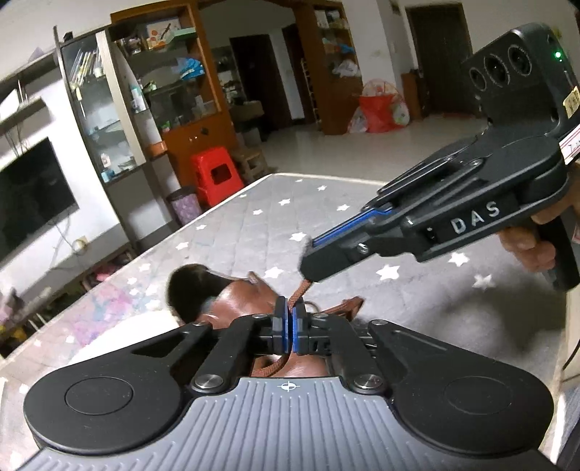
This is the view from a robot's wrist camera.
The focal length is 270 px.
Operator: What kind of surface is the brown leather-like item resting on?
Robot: It is resting on a grey surface with a pattern of white stars.
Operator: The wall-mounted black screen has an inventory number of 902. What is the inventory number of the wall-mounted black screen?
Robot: The inventory number of the wall-mounted black screen is 902.
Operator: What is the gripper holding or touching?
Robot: A thin brown cord or strap
Operator: Is it more than 1 meter from the camera to the red stool at 216,173?
Robot: Yep
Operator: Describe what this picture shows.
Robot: Black gripper jaws are at a thin brown cord in front of a brown leather-like item on a grey star-patterned surface, while a hand holds another black device on the right and shelves stand in the room behind.
